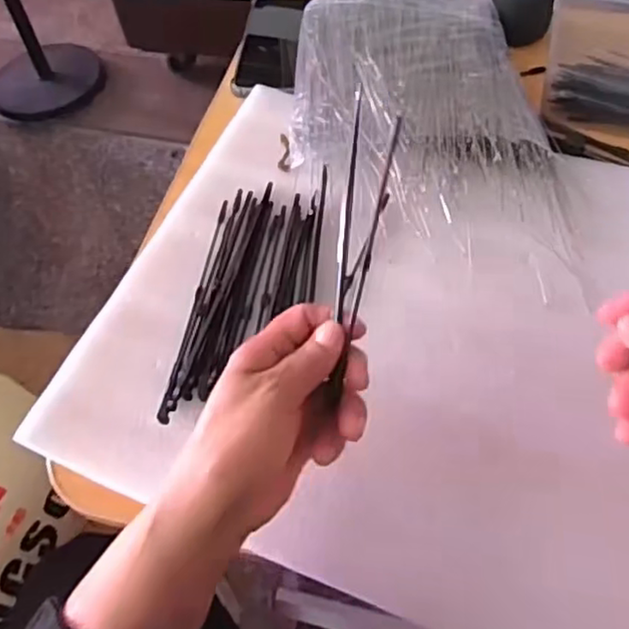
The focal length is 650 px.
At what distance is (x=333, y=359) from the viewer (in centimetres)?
37.5

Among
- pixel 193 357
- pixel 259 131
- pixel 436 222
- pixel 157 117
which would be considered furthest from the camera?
pixel 157 117

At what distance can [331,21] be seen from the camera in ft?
1.966

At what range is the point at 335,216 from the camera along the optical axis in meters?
0.527

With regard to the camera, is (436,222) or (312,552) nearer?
(312,552)

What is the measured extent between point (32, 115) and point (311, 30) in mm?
1335

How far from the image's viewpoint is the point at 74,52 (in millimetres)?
1651

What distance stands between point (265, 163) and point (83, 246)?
104.1 cm

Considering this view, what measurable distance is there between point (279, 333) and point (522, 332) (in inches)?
7.31

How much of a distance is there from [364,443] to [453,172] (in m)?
0.219

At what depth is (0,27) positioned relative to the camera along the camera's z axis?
1964mm

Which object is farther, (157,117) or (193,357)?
(157,117)

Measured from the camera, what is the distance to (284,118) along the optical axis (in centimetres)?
58.3

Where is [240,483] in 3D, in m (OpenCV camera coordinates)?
(-0.037, 0.078, 0.344)

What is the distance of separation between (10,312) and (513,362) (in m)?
1.229

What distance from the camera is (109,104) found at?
166.2 cm

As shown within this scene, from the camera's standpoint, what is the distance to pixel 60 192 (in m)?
1.533

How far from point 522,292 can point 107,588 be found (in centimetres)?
31.9

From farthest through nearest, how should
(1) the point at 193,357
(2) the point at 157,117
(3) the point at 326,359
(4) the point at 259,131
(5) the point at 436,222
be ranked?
(2) the point at 157,117, (4) the point at 259,131, (5) the point at 436,222, (1) the point at 193,357, (3) the point at 326,359

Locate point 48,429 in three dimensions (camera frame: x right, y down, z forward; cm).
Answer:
(-17.0, 6.8, 44.1)

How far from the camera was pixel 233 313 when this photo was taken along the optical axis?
0.485m

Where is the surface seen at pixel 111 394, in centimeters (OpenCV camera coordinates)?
(-13.5, 4.8, 45.4)
